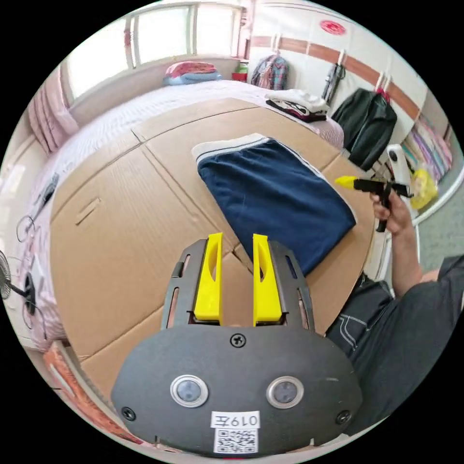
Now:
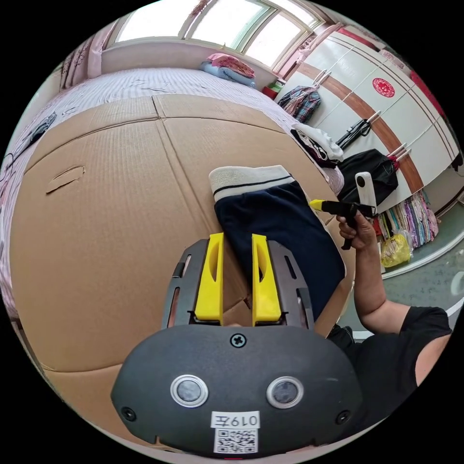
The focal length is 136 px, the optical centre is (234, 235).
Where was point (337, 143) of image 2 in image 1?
[323, 96]
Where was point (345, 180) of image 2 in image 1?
[346, 129]
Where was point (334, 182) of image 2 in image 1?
[328, 133]
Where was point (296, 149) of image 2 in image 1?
[273, 116]
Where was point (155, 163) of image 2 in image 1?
[149, 175]
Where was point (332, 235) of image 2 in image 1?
[331, 179]
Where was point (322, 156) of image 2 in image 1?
[303, 112]
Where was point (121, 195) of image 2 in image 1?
[131, 205]
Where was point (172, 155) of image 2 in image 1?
[160, 165]
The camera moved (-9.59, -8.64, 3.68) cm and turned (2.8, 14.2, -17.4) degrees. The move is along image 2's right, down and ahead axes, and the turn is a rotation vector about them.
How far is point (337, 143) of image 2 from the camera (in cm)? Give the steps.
In image 1: (323, 96)
Lens distortion: too large to triangulate
Estimated depth ≈ 147.4 cm
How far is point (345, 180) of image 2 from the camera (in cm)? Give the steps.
In image 1: (346, 129)
Lens distortion: too large to triangulate
Estimated depth ≈ 151.8 cm
